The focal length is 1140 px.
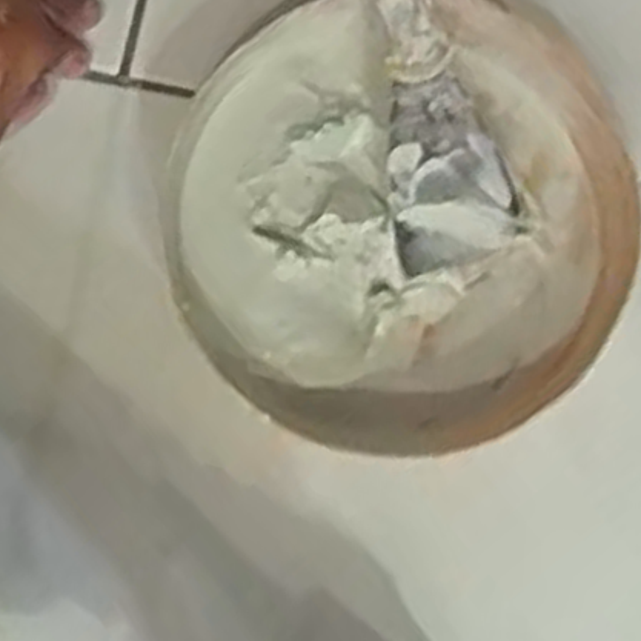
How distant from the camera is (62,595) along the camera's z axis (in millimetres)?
493

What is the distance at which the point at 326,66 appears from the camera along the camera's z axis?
1.656 ft

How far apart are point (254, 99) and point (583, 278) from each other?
0.170 meters

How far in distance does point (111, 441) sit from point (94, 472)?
15 millimetres

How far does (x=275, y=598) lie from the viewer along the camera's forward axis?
19.58 inches

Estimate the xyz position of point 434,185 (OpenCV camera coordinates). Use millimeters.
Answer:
(50, -60, 501)

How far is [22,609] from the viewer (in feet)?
1.614

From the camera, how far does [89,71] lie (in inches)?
20.49

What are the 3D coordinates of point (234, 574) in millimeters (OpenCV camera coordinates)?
(-37, 108, 498)

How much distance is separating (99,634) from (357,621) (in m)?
0.109

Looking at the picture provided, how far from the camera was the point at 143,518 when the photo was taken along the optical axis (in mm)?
500

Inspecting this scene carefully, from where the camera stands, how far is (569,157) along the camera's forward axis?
52.0cm

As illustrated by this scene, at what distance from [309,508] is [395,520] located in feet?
0.126

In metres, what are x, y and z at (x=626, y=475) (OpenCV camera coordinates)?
(0.138, 0.069, 0.523)

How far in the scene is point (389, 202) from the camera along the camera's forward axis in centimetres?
50.0

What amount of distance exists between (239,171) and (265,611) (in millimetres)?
189

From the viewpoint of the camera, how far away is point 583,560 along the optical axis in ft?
1.695

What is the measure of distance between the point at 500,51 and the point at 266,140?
0.375ft
